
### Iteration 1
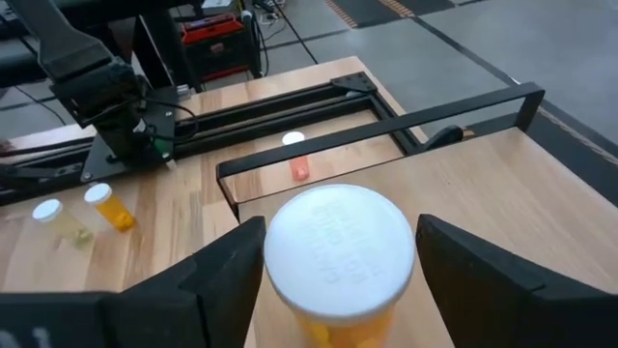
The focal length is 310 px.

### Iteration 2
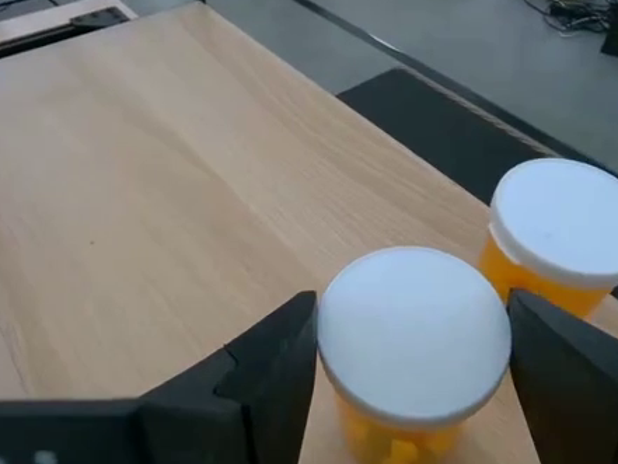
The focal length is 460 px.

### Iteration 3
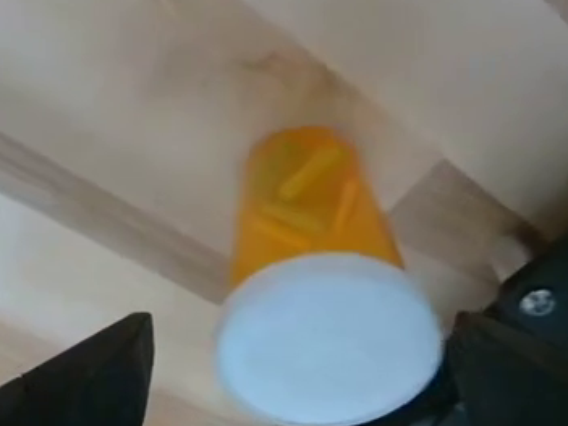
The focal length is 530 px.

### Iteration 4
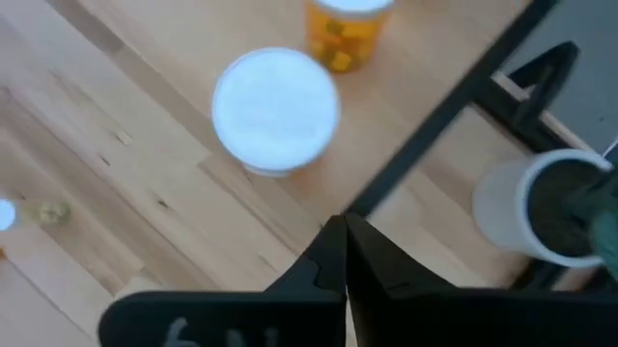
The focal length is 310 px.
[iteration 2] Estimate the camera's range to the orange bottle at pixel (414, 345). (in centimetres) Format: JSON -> {"estimate_cm": 9.7}
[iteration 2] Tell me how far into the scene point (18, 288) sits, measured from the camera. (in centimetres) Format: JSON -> {"estimate_cm": 19.9}
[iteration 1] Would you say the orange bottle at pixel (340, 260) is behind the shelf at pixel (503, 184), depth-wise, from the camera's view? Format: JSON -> {"estimate": false}
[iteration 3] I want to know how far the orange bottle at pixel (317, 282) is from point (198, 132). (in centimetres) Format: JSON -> {"estimate_cm": 7.1}
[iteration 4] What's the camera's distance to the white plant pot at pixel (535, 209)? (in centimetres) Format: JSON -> {"estimate_cm": 24.9}
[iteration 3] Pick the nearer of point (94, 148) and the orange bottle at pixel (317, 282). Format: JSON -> {"estimate": "orange bottle at pixel (317, 282)"}
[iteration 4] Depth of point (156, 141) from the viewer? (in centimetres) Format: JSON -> {"estimate_cm": 32.7}
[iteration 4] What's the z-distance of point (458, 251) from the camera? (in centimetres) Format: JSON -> {"estimate_cm": 31.9}
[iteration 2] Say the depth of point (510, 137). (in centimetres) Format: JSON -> {"estimate_cm": 178.0}
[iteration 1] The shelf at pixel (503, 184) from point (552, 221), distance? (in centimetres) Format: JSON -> {"estimate_cm": 3.1}
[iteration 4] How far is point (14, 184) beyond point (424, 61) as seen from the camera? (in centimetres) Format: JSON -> {"estimate_cm": 14.2}
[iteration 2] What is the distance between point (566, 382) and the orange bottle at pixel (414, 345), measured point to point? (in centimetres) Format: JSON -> {"estimate_cm": 3.3}
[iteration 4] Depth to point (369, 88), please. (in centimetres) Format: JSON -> {"estimate_cm": 18.0}
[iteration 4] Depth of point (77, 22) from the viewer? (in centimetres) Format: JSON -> {"estimate_cm": 33.6}
